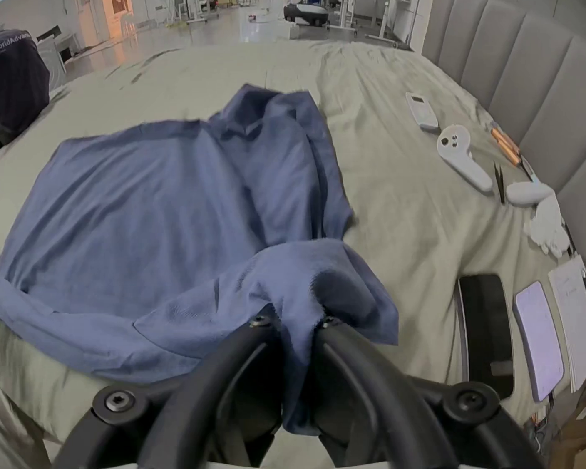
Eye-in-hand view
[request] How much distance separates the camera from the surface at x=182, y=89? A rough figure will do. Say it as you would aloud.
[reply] four hundred fifty-three millimetres
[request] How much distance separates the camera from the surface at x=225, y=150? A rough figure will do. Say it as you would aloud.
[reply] three hundred twenty-seven millimetres
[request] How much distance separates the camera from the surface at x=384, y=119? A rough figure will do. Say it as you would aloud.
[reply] three hundred eighty-nine millimetres
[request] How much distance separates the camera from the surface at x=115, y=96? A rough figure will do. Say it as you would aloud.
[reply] four hundred sixty-five millimetres
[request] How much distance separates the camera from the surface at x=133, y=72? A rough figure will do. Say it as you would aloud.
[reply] five hundred sixty-five millimetres
